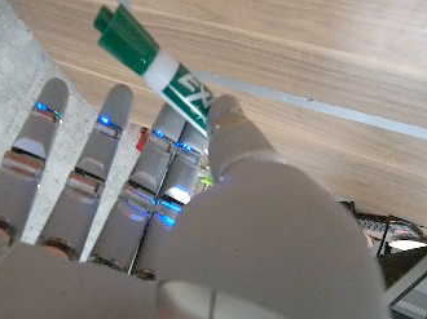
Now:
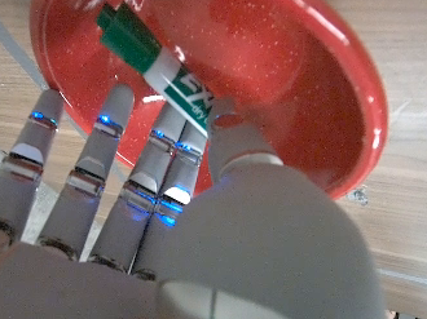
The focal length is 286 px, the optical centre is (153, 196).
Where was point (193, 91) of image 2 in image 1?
moved
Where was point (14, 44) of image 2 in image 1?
out of view
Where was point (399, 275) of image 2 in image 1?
out of view
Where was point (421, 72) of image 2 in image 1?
out of view
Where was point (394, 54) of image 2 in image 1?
out of view
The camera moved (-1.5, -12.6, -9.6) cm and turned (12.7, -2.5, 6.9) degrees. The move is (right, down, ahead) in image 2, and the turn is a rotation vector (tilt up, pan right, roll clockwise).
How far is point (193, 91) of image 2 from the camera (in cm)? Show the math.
Match in image 1: it moved, so can't triangulate
Estimated depth ≈ 12.8 cm
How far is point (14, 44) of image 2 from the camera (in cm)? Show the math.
Match in image 1: out of view, so can't triangulate
Estimated depth ≈ 22.1 cm
